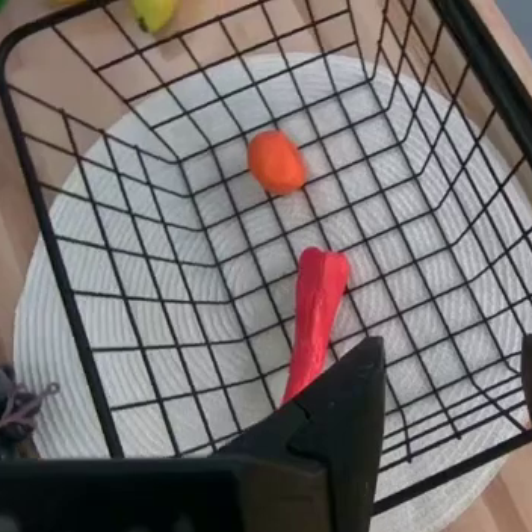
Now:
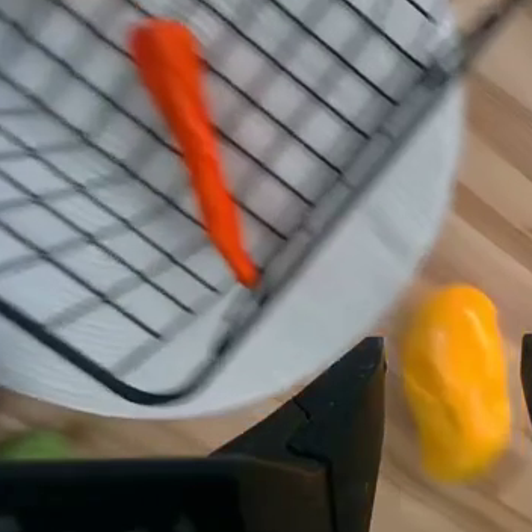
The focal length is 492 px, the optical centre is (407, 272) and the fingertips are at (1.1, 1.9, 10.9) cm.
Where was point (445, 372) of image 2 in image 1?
out of view
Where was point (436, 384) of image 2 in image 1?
out of view
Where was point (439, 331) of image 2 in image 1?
out of view
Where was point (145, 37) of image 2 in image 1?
[317, 260]
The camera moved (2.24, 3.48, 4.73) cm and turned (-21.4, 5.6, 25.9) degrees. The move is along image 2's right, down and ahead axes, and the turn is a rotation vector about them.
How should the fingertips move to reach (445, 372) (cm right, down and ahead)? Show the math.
Same point in image 1: out of view, so can't triangulate
Depth by eye: about 26.6 cm
Right of the camera = (x - centre x) * depth / focal length = (445 - 407) * 26.6 / 492 = 2.1 cm
Down from the camera = (y - centre y) * depth / focal length = (372 - 272) * 26.6 / 492 = 5.4 cm
From the fingertips = (right, down, depth) - fingertips = (2.1, 5.4, 26.6) - (1.1, 1.9, 10.9) = (1.0, 3.5, 15.7) cm
Would closing now pinch that exact spot? no
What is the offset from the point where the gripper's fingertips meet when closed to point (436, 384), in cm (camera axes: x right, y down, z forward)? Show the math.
Same point in image 1: out of view, so can't triangulate
Depth by eye: about 26.8 cm
Right of the camera = (x - centre x) * depth / focal length = (436 - 407) * 26.8 / 492 = 1.6 cm
Down from the camera = (y - centre y) * depth / focal length = (384 - 272) * 26.8 / 492 = 6.1 cm
From the fingertips = (right, down, depth) - fingertips = (1.6, 6.1, 26.8) - (1.1, 1.9, 10.9) = (0.5, 4.2, 15.9) cm
Would closing now pinch that exact spot? no
